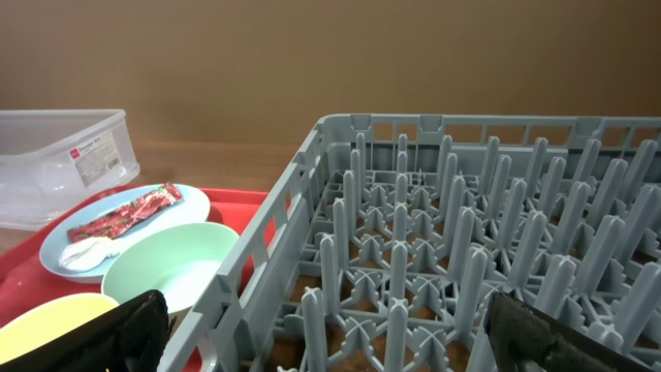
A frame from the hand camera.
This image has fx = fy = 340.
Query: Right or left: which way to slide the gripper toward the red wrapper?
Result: Left
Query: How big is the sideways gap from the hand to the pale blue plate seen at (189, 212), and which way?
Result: Left by 18.3 cm
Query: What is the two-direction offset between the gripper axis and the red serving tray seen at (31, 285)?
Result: Left by 30.9 cm; down by 16.8 cm
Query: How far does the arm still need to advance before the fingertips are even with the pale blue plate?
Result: 31.1 cm
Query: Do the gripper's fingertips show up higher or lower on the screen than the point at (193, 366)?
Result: Higher
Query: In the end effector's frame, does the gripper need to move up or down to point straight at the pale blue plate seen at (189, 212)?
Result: Down
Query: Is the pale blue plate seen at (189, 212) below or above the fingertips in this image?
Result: Above
